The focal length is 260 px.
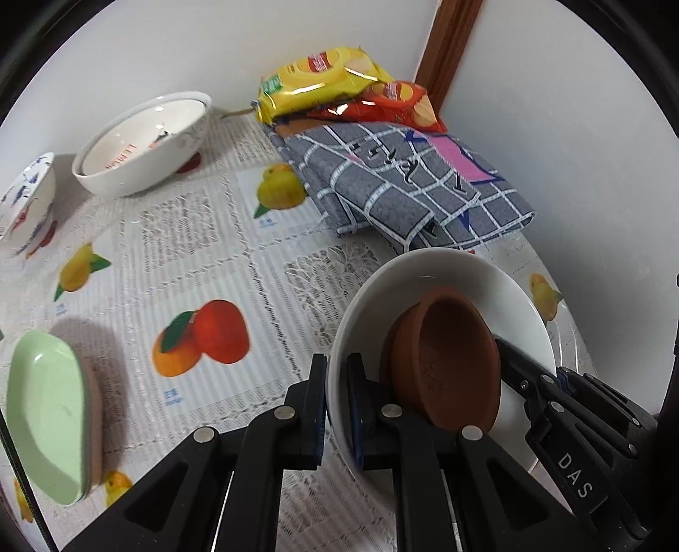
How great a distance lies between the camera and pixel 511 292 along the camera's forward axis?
0.12 meters

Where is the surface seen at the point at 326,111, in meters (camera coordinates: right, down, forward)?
(-0.014, -0.262, 0.305)

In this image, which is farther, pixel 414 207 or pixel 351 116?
pixel 351 116

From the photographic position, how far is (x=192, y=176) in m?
0.25

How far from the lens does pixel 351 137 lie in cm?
24.9

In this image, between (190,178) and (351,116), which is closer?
(190,178)

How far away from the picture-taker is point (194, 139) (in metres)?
0.21

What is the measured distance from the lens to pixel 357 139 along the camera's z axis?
0.25m

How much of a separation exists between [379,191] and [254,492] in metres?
0.20

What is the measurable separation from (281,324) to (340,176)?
0.13 meters

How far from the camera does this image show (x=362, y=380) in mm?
87

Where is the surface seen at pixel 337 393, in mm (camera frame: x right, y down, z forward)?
(0, 33, 84)

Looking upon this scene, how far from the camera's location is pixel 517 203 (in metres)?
0.25

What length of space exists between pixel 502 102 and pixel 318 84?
13.67 inches

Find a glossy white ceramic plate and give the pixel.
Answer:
[501,280]

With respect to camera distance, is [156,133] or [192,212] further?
[156,133]

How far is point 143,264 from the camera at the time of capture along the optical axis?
19.4 centimetres

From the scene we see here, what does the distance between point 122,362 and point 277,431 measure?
0.18m
